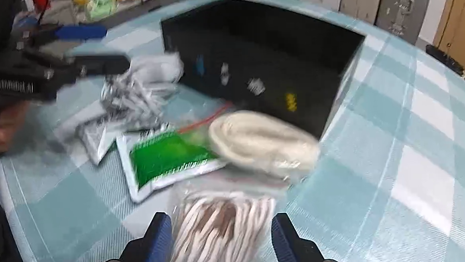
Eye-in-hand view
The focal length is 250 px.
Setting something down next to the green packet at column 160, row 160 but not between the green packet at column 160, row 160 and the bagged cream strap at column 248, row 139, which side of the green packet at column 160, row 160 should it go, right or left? left
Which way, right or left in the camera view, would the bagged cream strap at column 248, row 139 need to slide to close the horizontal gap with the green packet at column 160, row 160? left
